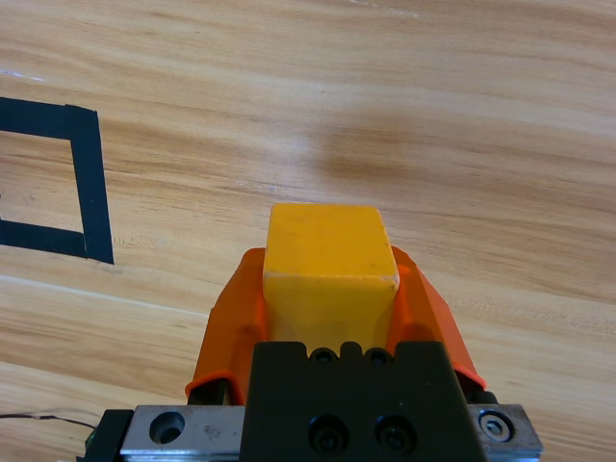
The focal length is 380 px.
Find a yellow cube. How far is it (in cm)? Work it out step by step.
Location: (330, 269)
Endpoints: (264, 278), (398, 278)
Apparent size = 398 − 264 = 134 px
True size ≈ 4.1 cm
Distance = focal length × true size ÷ apparent size = 380 × 4.1 ÷ 134 = 11.6 cm
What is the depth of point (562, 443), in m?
0.271
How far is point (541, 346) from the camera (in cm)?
24.0
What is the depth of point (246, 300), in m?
0.113
